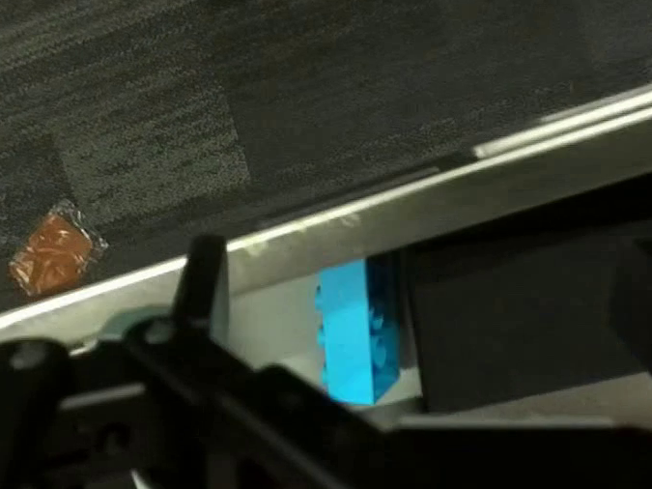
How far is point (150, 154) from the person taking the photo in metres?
1.252

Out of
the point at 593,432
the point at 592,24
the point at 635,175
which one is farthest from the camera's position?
the point at 592,24

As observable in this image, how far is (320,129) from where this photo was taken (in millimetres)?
1204

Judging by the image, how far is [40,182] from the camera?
128.8 cm

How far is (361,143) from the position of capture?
1197 mm

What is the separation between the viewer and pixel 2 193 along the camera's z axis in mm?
1301

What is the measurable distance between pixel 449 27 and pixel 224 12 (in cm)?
38.1

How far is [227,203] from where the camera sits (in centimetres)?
124.0

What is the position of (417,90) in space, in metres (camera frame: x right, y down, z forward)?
(0.151, -0.255, 1.175)

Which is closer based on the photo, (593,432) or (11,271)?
(593,432)

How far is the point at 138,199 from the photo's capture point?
1263 millimetres

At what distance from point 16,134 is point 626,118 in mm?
1240

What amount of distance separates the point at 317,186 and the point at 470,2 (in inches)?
15.27

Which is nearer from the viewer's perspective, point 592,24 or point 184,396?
point 184,396

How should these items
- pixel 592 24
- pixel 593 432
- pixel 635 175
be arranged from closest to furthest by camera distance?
1. pixel 593 432
2. pixel 635 175
3. pixel 592 24

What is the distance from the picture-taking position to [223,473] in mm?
98

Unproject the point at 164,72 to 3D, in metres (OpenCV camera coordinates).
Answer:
(-0.285, -0.303, 1.232)

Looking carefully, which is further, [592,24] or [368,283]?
[592,24]

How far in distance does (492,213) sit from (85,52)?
1.147m

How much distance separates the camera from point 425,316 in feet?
1.000

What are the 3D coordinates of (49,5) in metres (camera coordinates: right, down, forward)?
(-0.498, -0.431, 1.249)

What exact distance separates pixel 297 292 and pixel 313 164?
901 millimetres
